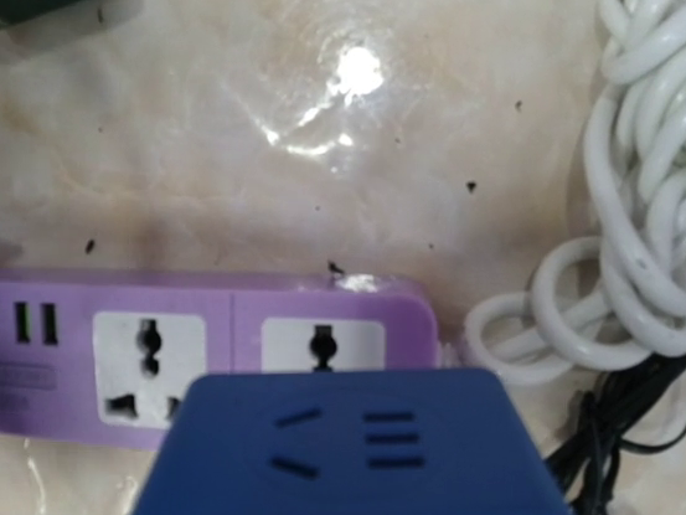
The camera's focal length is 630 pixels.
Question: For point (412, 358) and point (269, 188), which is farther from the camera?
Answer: Point (269, 188)

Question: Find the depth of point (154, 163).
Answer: 20.1 cm

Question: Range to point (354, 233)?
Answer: 19.8 cm

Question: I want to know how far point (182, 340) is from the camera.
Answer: 17.3 cm

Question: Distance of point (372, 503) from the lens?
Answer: 7.4 cm

